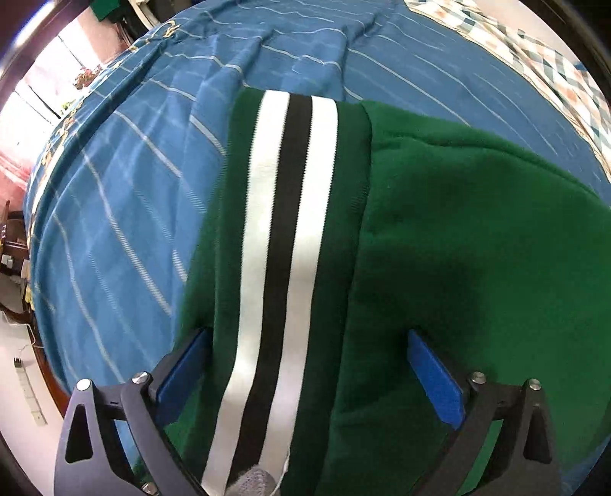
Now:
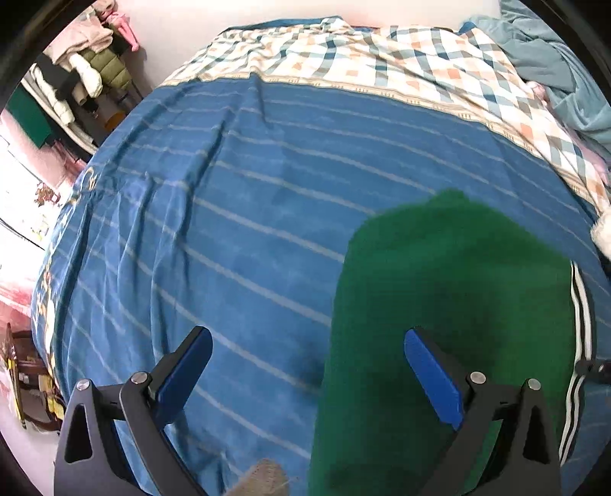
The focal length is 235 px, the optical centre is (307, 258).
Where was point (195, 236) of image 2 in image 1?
[357, 78]
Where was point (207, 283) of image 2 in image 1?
hidden
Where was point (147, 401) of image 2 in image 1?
on the gripper
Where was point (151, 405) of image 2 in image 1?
on the gripper
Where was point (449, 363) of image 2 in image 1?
on the gripper
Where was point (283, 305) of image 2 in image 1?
hidden
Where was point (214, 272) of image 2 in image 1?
hidden
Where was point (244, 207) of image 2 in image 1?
[425, 82]
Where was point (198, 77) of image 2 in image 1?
out of view
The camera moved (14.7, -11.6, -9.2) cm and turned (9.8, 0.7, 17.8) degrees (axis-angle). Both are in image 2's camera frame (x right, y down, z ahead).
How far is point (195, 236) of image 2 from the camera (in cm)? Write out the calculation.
Match in image 1: (357, 78)
Lens distortion: too large to triangulate
Estimated depth ~ 29.1 cm
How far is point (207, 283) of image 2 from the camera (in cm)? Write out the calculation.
Match in image 1: hidden, so can't triangulate
Estimated depth ~ 26.4 cm
